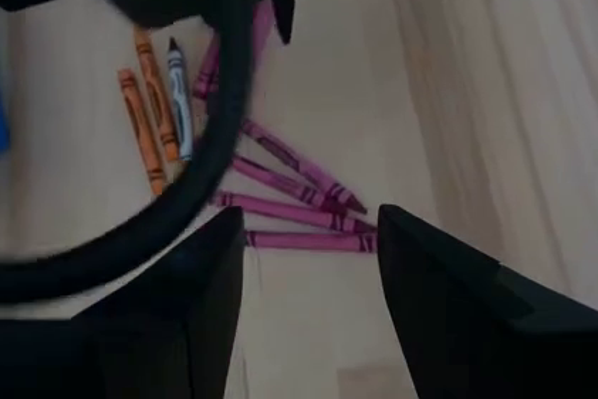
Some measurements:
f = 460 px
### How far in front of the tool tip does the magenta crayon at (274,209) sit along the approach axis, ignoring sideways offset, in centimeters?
12.3

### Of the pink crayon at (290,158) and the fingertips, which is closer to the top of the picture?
The pink crayon at (290,158).

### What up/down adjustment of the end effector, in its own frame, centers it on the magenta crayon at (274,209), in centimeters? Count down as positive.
6.3

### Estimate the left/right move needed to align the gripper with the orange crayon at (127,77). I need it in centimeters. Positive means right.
-9.7

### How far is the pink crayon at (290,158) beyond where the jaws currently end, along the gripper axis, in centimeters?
13.7

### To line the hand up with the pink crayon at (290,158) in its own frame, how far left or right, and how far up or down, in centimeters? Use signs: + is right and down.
0.1, 4.0

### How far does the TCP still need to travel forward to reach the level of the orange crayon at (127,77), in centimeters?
18.0

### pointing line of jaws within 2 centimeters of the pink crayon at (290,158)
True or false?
False.

